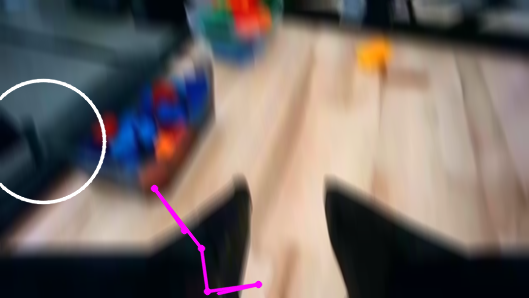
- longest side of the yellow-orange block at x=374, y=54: 0.075 m.
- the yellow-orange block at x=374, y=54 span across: 0.041 m.
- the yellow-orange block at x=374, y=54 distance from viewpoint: 0.504 m.
